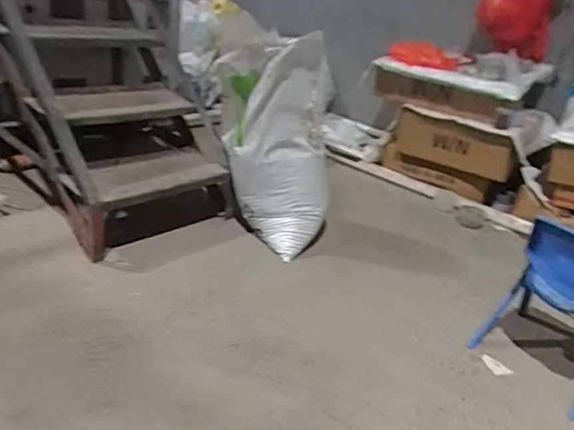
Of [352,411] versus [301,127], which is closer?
[352,411]

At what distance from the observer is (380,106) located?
2.61 meters

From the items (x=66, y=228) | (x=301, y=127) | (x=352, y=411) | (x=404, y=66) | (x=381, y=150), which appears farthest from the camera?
(x=381, y=150)

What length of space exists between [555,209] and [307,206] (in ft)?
4.07

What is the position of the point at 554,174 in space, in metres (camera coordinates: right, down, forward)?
(1.201, -0.181, 2.244)

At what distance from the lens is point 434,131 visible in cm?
221.8

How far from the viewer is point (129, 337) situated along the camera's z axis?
138.5cm

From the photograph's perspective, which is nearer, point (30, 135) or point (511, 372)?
point (511, 372)

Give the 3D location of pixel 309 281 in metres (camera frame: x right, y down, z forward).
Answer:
(0.077, 0.225, 1.676)

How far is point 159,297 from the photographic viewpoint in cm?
151.9

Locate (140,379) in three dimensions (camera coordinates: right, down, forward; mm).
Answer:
(-379, 426, 1296)

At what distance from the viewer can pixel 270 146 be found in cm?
169.2

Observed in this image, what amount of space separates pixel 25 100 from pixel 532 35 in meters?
2.11

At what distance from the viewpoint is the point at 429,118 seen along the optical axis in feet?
7.17

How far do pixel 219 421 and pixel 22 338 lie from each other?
63.2 cm

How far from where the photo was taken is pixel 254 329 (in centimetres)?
144.3

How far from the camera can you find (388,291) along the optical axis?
1.70 meters

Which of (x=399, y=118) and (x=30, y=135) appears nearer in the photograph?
(x=30, y=135)

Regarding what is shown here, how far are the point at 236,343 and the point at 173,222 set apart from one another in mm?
838

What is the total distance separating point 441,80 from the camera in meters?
2.21

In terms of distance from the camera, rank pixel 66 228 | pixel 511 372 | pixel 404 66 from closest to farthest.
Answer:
pixel 511 372 < pixel 66 228 < pixel 404 66

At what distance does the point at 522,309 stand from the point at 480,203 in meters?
0.76

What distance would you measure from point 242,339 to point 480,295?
82.4 centimetres
